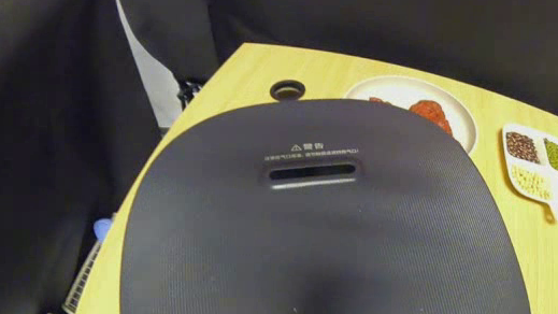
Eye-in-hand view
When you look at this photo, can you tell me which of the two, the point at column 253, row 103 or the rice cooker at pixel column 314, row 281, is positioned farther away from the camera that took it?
the point at column 253, row 103
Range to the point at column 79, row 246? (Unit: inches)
34.4 inches
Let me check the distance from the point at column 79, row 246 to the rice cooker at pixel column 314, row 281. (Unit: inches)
38.5 inches
